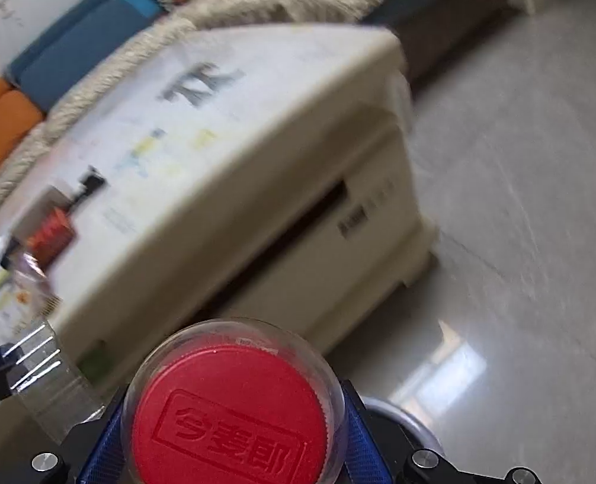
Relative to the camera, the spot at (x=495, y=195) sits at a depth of 708 millimeters.
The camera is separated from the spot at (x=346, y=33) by 391 millimeters.
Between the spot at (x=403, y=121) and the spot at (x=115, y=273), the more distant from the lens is the spot at (x=403, y=121).
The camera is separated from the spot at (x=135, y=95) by 610 millimeters.
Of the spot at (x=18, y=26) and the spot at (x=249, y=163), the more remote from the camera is the spot at (x=18, y=26).
